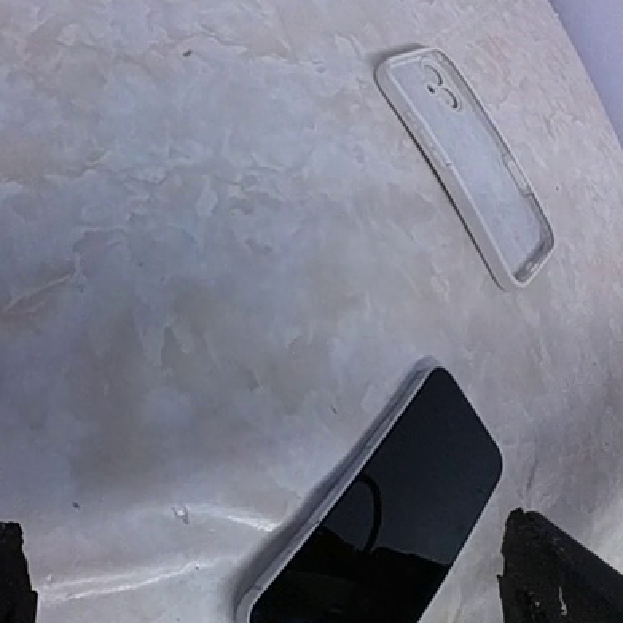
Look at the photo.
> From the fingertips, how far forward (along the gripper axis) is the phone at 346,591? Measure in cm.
5.5 cm.
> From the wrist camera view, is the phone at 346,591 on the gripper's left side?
No.
